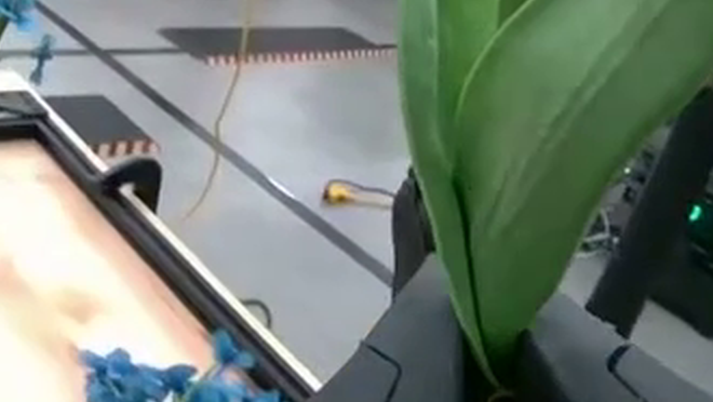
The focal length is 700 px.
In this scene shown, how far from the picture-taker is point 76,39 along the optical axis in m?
3.863

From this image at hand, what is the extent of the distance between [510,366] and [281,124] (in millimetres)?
3526

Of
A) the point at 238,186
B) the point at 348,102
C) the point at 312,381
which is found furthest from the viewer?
the point at 348,102

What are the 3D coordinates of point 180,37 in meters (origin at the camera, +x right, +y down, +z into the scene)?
(-1.059, -0.992, 4.298)

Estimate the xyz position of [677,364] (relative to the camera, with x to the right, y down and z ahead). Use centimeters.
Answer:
(113.8, 57.9, 243.1)

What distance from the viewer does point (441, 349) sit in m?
0.073

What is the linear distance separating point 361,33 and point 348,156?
235.5cm

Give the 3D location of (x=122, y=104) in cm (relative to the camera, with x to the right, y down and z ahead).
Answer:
(-106.4, -44.2, 327.1)

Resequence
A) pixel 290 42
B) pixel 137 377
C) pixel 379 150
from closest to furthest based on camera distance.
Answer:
1. pixel 137 377
2. pixel 379 150
3. pixel 290 42

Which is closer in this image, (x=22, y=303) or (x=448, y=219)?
(x=448, y=219)

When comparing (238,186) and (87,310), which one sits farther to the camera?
(238,186)

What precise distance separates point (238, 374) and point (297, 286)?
1.828 meters

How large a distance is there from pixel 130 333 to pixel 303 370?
0.141 meters

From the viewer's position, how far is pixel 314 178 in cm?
311.1

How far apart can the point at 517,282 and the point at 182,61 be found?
410.4 centimetres

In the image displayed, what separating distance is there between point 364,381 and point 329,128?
3620mm

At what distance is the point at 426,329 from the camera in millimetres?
78

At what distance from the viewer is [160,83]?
3.621 m

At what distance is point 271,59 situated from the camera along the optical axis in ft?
14.465

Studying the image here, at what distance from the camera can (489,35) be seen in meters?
0.092

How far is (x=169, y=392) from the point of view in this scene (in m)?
0.471

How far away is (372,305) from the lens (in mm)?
2383

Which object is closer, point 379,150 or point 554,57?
point 554,57
